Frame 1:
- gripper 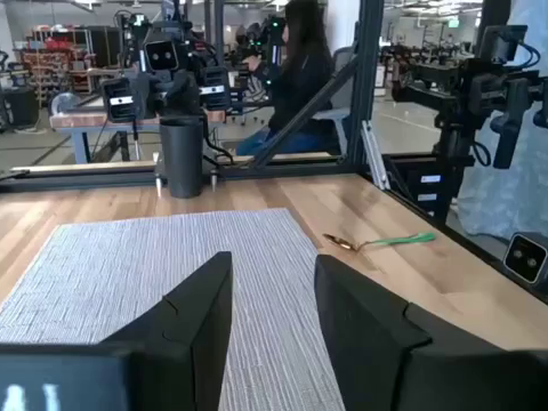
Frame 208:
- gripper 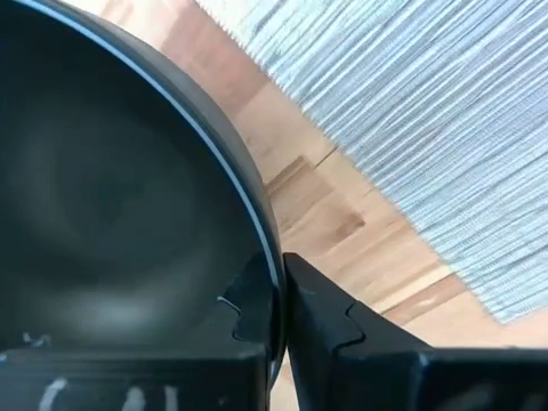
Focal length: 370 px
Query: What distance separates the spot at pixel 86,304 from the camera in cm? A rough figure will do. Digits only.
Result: 15
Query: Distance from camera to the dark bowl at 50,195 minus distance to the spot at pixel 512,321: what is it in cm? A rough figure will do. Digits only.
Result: -6
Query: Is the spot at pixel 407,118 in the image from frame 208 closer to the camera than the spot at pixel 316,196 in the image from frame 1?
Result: yep
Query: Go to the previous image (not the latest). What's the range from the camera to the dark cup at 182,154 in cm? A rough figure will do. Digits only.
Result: 66
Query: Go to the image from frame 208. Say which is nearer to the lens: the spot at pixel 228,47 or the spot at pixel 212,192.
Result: spot at pixel 212,192
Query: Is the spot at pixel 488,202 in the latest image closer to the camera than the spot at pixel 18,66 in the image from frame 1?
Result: yep
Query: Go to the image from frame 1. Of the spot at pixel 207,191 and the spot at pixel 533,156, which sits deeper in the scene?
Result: spot at pixel 533,156
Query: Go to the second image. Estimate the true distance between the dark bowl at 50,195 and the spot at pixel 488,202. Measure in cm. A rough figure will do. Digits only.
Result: 20
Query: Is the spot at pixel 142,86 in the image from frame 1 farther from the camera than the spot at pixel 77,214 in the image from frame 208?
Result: yep
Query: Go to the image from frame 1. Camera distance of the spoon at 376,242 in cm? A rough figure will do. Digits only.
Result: 53
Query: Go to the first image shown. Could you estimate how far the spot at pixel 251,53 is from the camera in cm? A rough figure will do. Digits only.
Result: 205
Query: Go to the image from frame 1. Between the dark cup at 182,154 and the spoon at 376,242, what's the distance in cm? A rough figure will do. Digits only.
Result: 36
